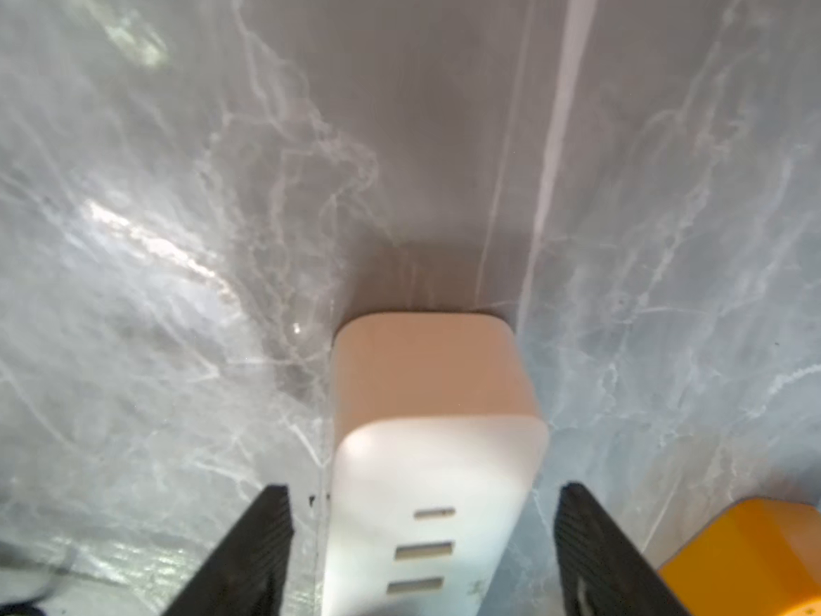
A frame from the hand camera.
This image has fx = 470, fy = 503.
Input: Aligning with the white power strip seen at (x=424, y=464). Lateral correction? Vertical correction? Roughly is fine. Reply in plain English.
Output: 0 centimetres to the left and 2 centimetres up to line up with the white power strip seen at (x=424, y=464).
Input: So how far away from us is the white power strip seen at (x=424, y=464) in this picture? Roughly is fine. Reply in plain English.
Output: Close to 8 centimetres.
